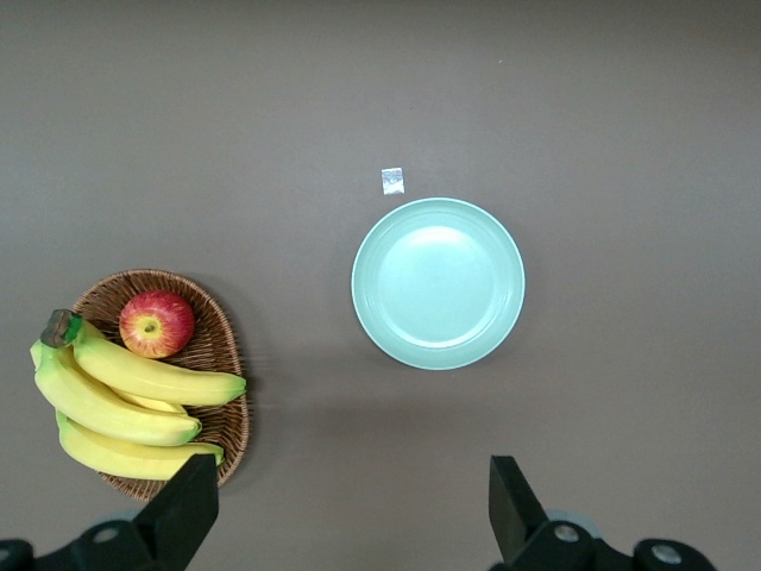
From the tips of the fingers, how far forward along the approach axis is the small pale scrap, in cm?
approx. 39.2cm

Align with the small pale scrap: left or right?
right

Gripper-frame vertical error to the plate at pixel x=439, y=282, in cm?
3.8cm up

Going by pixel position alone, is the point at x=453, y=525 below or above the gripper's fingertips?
below

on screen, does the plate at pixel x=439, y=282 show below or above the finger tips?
above

